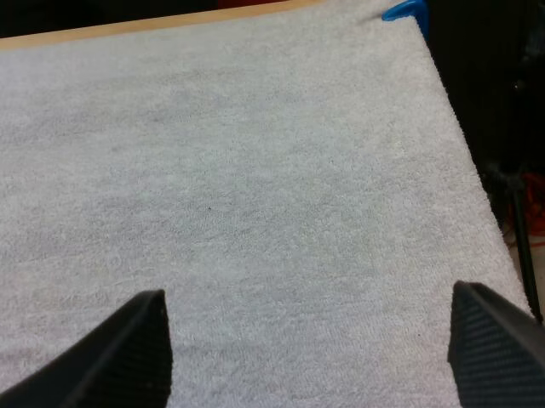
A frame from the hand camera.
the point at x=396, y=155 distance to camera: 17.8 inches.
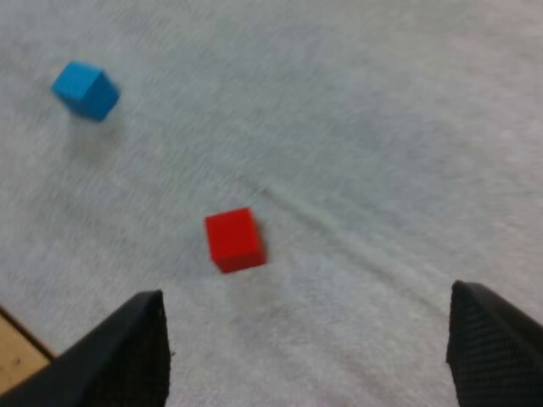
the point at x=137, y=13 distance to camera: 22.7 inches.
